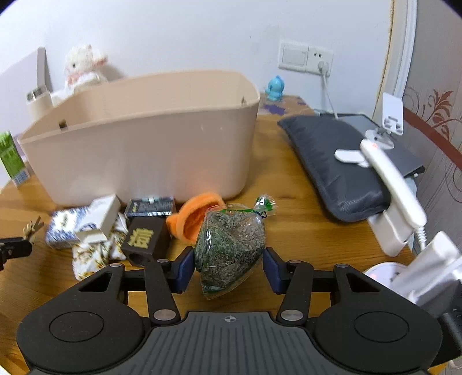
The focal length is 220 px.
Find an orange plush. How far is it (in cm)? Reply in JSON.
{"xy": [185, 224], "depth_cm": 19.8}
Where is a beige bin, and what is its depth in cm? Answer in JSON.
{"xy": [177, 134], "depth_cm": 17.1}
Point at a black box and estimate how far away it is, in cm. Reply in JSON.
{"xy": [146, 242], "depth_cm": 17.3}
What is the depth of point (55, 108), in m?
0.229
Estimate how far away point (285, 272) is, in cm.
9.7
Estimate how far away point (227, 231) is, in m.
0.136
